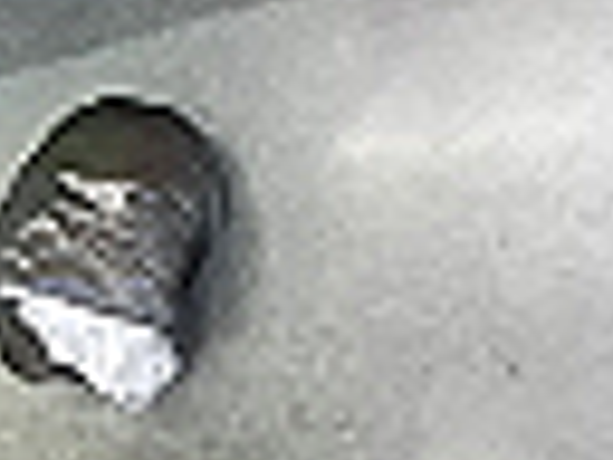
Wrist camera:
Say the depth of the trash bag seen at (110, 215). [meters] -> It's about 0.899 m away.
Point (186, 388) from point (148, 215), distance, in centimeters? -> The distance is about 24.7 cm.
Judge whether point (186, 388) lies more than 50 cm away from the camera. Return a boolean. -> true
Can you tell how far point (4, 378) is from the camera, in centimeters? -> It's 118.4 cm away.
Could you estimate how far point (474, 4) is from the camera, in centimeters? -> Estimated at 96.5 cm.
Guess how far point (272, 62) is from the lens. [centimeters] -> Approximately 106.4 cm.
